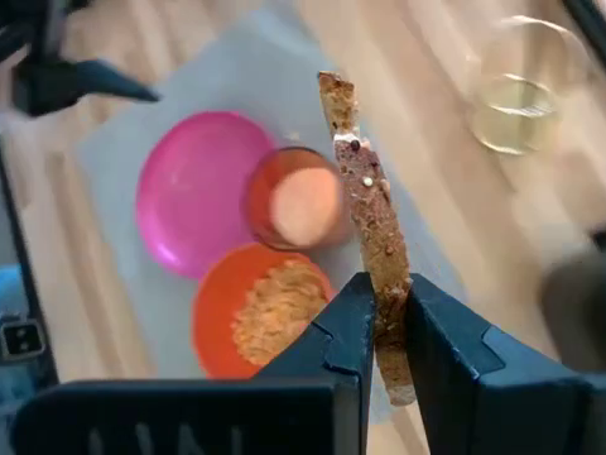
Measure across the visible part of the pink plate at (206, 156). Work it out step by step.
Physical size ~ 19.2 cm
Edge pixels: (180, 273), (218, 111)
Size in pixels = sqrt((218 - 180)**2 + (273 - 111)**2) = 166 px
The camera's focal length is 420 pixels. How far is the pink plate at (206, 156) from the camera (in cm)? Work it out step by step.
Depth = focal length * physical size / size in pixels = 420 * 19.2 / 166 = 48.6 cm
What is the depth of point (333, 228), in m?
0.376
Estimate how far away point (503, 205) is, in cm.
41.2
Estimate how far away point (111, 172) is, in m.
0.542
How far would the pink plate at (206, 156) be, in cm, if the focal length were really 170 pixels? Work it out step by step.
Depth = focal length * physical size / size in pixels = 170 * 19.2 / 166 = 19.7 cm
